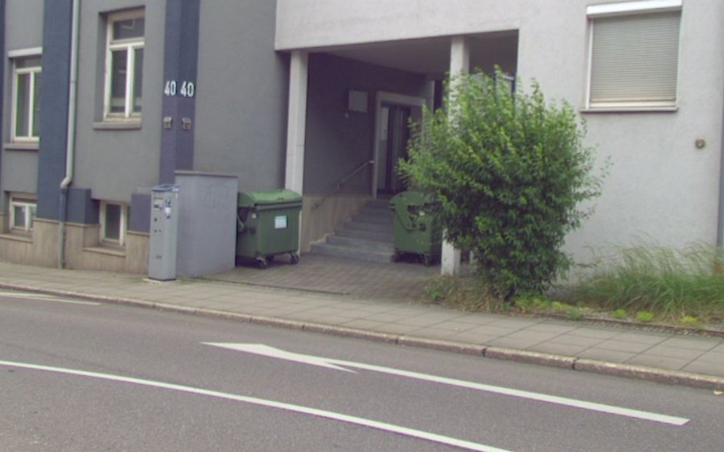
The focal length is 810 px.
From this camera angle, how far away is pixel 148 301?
12.2 metres

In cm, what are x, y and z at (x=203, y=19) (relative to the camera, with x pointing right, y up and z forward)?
(-304, 385, 1517)

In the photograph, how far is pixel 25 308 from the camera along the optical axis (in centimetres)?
1187

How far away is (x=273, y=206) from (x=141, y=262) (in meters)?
2.74

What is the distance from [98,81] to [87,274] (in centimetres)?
391

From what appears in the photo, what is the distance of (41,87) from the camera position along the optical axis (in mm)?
19685

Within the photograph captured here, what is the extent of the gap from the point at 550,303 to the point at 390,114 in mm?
10773

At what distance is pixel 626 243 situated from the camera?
12.6m

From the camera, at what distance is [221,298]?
12.5 meters

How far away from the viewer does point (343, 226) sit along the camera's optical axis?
18861 millimetres

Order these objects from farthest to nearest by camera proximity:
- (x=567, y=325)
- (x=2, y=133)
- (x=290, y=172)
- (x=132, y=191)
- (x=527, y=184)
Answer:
1. (x=2, y=133)
2. (x=290, y=172)
3. (x=132, y=191)
4. (x=527, y=184)
5. (x=567, y=325)

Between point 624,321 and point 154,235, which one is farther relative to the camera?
point 154,235

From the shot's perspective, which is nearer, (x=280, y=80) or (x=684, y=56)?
(x=684, y=56)

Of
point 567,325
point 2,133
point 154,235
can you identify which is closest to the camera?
point 567,325

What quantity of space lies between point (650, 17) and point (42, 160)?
12558 millimetres

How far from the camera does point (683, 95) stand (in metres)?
12.0

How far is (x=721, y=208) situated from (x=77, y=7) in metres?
12.9

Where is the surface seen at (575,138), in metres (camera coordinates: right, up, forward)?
(2.70, 1.09, 10.52)

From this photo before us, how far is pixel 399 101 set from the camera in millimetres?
20523

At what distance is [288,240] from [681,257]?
24.9 feet

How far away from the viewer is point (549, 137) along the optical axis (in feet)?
34.6

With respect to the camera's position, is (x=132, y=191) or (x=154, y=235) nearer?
(x=154, y=235)

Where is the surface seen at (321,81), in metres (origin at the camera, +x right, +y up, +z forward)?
(-0.93, 3.19, 18.13)
